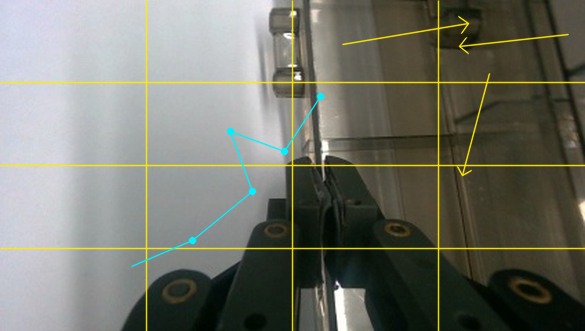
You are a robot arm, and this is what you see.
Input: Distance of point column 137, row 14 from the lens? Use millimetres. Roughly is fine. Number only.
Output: 130
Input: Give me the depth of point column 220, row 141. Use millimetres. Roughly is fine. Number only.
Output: 112
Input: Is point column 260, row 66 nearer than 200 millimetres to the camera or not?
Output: yes
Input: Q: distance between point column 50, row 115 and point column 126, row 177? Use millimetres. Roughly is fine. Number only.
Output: 39
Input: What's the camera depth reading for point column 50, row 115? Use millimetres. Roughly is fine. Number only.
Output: 120
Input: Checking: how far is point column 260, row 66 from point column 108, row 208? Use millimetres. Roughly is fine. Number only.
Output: 84
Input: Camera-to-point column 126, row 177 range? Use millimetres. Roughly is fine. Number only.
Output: 122
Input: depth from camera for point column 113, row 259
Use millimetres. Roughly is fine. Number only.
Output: 116
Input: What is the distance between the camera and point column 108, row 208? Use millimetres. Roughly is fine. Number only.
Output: 119
